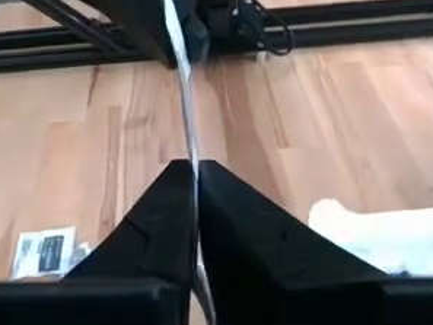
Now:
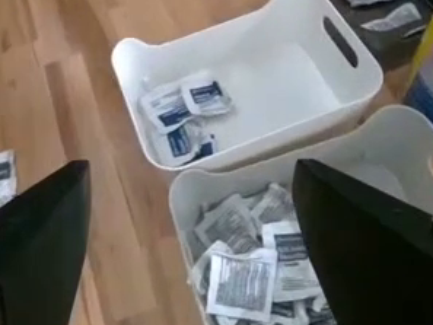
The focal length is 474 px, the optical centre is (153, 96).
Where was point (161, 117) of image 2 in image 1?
hidden
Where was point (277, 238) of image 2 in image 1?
out of view
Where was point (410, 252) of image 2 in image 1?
on the gripper
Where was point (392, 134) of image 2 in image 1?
out of view
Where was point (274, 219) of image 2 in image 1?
out of view
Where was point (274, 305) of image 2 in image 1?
out of view
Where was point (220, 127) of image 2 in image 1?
out of view
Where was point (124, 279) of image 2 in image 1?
out of view
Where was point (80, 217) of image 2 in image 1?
on the gripper
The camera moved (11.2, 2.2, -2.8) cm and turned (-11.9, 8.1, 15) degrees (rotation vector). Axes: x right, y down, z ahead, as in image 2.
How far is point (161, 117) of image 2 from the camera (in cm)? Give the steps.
Same point in image 1: hidden, so can't triangulate
Depth by eye ≈ 45.2 cm
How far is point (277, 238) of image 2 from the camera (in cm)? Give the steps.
Same point in image 1: out of view, so can't triangulate
Depth by eye ≈ 35.1 cm
